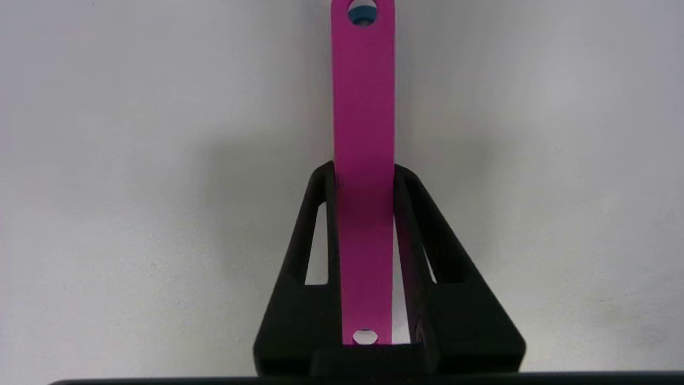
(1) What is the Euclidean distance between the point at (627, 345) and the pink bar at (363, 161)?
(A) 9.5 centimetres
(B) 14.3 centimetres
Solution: B
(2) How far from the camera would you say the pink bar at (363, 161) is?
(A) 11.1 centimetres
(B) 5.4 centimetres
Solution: A
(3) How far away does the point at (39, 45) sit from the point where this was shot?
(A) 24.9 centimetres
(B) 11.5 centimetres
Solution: B
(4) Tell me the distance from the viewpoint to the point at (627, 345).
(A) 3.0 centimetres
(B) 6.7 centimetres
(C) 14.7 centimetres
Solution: C
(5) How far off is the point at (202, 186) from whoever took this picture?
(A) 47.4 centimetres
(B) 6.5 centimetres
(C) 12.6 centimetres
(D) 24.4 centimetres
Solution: C
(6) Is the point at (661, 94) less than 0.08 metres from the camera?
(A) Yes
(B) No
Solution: B
